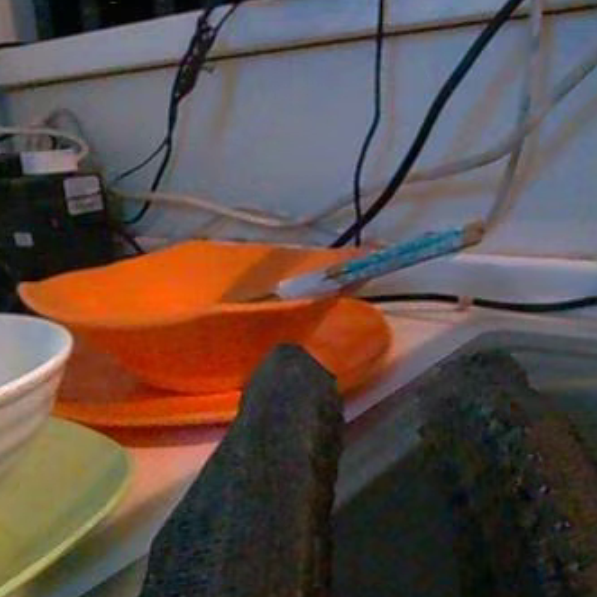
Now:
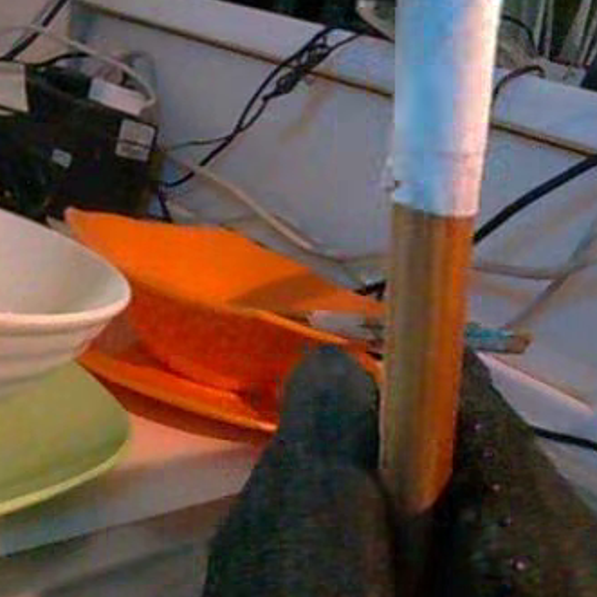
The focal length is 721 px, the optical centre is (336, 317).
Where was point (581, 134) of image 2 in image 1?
[477, 3]
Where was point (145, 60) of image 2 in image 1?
[66, 116]
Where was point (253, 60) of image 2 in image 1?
[158, 71]
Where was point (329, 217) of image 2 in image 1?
[284, 188]
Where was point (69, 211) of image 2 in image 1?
[20, 288]
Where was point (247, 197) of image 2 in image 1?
[205, 202]
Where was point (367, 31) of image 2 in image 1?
out of view
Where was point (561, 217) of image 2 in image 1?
[494, 91]
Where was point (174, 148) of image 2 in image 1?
[117, 186]
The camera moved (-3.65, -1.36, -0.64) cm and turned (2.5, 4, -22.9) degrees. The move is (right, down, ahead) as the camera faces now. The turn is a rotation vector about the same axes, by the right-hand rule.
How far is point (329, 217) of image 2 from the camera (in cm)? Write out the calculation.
Same point in image 1: (284, 188)
Lens distortion: small
With the camera's turn undone = (284, 188) rotated by (-2.5, -4, 22.9) degrees = (283, 199)
Parallax in x = 283 - 329 = -46 px
Pixels from centre = 283 - 336 = -53 px
Depth = (focal length * move right - pixels from centre * move ahead) / parallax = (721 * (-3.65) - (-53) * (-0.64)) / (-46) = (-2631.65 - 33.92) / (-46) = -2665.57 / (-46) = 57.9 cm
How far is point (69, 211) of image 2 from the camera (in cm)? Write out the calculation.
Same point in image 1: (20, 288)
Lens distortion: small
With the camera's turn undone = (20, 288) rotated by (-2.5, -4, 22.9) degrees = (-8, 184)
Parallax in x = -8 - 69 = -77 px
Pixels from centre = -8 - 336 = -344 px
Depth = (focal length * move right - pixels from centre * move ahead) / parallax = (721 * (-3.65) - (-344) * (-0.64)) / (-77) = (-2631.65 - 220.16) / (-77) = -2851.81 / (-77) = 37.0 cm
